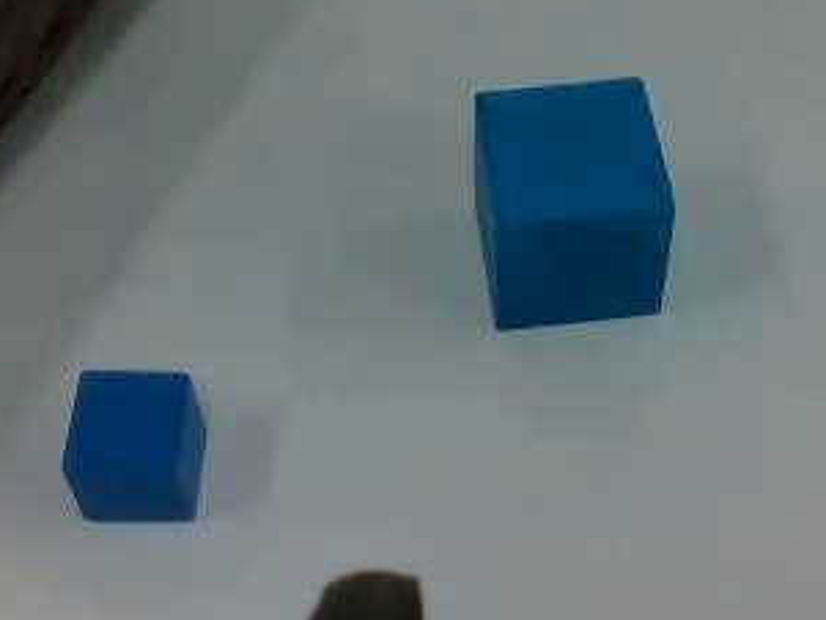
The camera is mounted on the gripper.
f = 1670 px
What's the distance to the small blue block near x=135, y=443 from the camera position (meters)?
Looks like 0.425 m.
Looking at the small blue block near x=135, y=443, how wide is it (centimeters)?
About 3.6 cm across.
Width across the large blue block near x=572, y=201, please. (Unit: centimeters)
I'd estimate 5.3 cm.
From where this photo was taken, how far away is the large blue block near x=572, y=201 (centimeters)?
It's 44.9 cm away.
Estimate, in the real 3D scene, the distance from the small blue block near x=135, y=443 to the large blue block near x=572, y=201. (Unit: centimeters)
Roughly 13.0 cm in a straight line.
